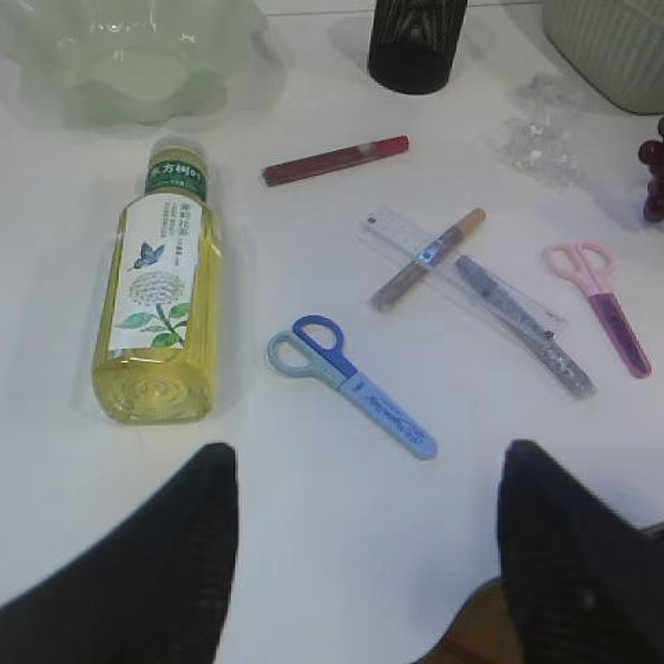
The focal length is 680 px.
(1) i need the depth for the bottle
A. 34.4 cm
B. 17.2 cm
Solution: A
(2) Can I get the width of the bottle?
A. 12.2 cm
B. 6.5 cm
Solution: B
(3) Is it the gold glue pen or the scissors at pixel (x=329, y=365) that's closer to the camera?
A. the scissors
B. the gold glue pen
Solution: A
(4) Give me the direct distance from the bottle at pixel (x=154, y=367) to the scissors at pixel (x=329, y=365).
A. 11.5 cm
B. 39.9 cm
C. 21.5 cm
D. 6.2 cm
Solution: A
